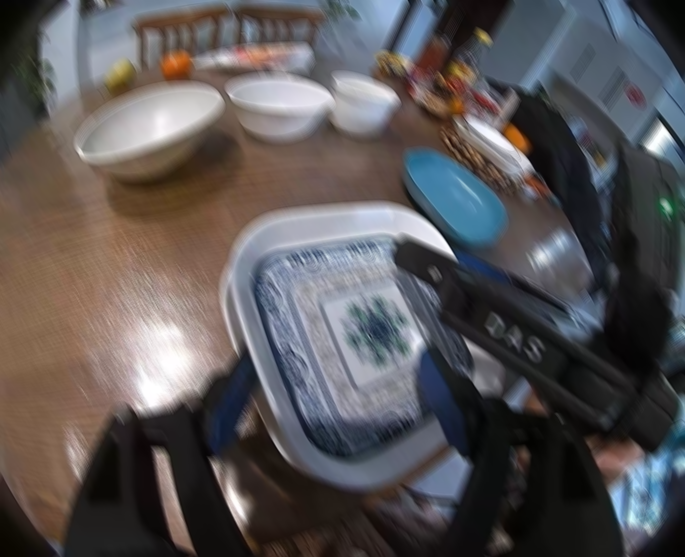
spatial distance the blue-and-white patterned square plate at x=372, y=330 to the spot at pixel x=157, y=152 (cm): 18.5
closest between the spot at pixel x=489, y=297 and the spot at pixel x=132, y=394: spot at pixel x=489, y=297
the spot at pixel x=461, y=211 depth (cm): 27.0
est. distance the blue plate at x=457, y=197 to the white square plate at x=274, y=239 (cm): 23.6
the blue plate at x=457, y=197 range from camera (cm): 28.1
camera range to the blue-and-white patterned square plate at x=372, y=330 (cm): 14.3
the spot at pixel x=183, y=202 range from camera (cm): 17.4
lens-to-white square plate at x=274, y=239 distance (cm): 13.8
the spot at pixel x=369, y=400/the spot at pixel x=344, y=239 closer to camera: spot at pixel x=369, y=400
